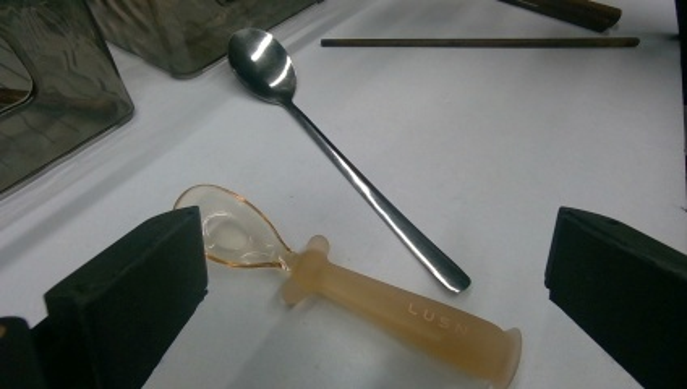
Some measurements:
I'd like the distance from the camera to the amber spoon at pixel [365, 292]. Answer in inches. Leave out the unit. 4.7
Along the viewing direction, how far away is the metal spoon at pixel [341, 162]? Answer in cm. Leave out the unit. 17.3
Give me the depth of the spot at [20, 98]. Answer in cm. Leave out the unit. 13.4
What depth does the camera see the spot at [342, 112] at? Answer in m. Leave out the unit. 0.198
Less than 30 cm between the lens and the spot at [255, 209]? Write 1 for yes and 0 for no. 1
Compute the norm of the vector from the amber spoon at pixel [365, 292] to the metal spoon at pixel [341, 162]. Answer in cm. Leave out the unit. 7.2
